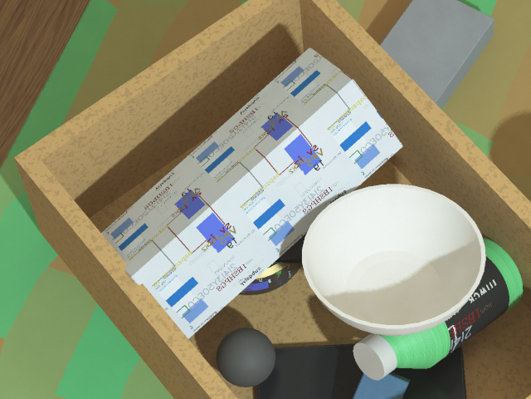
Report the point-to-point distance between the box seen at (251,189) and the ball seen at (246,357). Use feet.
0.4 ft
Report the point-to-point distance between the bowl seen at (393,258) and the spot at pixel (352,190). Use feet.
0.2 ft
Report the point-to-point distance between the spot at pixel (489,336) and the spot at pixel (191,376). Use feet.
0.8 ft
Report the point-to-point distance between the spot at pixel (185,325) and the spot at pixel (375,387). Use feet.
0.5 ft
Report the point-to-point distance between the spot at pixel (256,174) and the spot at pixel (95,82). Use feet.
0.9 ft
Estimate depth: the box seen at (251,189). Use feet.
4.4 ft
